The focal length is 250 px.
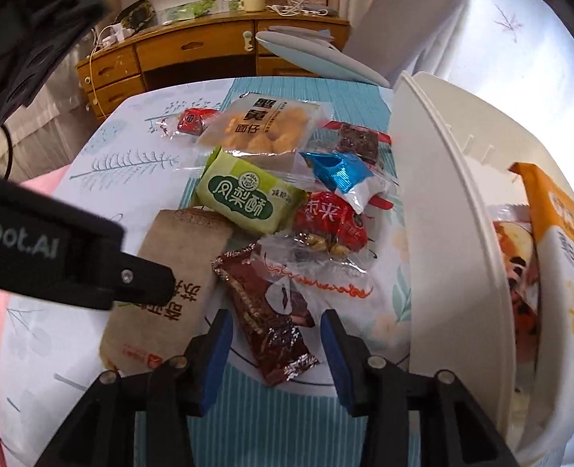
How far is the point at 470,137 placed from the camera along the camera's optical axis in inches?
9.04

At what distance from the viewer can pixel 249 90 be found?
310 millimetres

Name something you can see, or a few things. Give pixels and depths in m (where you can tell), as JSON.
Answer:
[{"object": "wooden desk", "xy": [195, 52], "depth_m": 0.727}, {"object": "red date packet", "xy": [327, 220], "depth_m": 0.138}, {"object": "dark brown foil snack", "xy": [268, 310], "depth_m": 0.130}, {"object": "blue wrapper", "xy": [339, 171], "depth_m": 0.144}, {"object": "green packet", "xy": [244, 200], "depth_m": 0.147}, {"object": "orange-topped bag", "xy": [555, 215]}]

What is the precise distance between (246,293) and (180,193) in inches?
4.54

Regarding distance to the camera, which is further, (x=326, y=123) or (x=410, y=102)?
(x=326, y=123)

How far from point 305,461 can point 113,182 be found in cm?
28.6

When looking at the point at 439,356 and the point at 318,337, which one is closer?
the point at 439,356

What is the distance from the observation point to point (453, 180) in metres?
0.104

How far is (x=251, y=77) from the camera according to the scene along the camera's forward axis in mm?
340

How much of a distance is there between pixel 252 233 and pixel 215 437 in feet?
0.413

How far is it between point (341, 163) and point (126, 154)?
239 millimetres

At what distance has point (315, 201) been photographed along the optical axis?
0.471 ft

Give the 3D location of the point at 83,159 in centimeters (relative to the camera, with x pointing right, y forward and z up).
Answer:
(-26.9, 23.3, 10.7)

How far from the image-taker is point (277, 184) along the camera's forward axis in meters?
0.152

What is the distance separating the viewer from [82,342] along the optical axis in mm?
117

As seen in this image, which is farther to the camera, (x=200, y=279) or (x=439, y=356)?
(x=200, y=279)

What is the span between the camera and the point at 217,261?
0.139m

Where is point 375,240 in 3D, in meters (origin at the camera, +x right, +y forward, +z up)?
(0.066, 0.175, -0.004)
